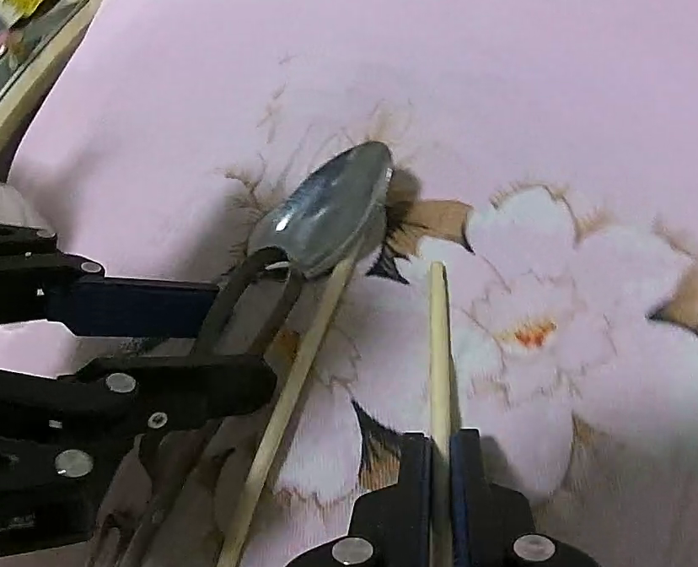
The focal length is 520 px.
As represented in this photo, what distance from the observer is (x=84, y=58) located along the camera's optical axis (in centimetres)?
30.7

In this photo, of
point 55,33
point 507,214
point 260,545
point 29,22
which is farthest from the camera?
point 29,22

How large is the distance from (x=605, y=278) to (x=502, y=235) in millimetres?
33

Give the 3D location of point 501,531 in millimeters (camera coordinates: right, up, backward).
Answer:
(26, -43, -80)

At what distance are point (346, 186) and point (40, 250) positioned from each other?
0.107 metres

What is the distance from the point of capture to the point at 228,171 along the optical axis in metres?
0.207

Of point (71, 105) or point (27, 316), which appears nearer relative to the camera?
point (27, 316)

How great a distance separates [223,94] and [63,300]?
0.454 ft

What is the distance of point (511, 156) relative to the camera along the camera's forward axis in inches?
6.11

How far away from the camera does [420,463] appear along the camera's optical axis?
10.2 centimetres

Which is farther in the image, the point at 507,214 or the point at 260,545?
the point at 507,214

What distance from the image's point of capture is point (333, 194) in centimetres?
15.3

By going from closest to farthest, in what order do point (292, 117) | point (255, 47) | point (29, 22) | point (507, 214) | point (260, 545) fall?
point (260, 545), point (507, 214), point (292, 117), point (255, 47), point (29, 22)

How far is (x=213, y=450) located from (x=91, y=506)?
0.062 m

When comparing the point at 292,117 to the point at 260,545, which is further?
the point at 292,117

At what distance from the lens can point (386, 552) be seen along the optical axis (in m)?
0.077

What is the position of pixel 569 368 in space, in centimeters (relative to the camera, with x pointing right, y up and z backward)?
(5.3, -2.0, -11.7)

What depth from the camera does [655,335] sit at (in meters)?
0.110

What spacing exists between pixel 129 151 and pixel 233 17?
0.305ft

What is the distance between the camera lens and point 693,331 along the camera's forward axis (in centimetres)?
10.6

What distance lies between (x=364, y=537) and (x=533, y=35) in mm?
180

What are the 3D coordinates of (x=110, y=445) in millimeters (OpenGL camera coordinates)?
(-51, -32, -96)

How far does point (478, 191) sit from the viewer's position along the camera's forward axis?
154 millimetres
